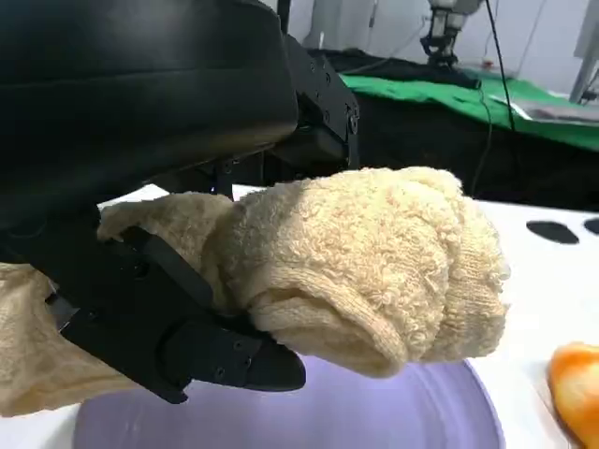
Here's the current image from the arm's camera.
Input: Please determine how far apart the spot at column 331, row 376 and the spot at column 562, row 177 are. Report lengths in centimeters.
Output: 69.7 centimeters.
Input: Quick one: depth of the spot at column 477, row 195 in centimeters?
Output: 73.9 centimeters.
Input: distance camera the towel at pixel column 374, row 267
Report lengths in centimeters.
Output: 8.9 centimeters.
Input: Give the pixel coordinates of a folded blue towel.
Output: Not visible.
